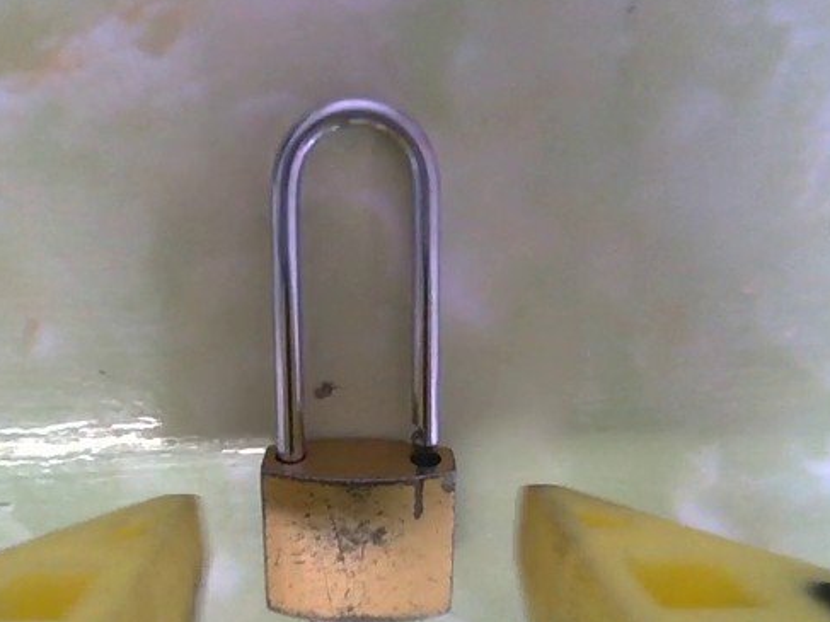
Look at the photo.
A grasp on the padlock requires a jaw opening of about 2.5 cm.
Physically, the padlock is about 7.8 cm in length.
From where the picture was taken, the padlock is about 9.7 cm away.
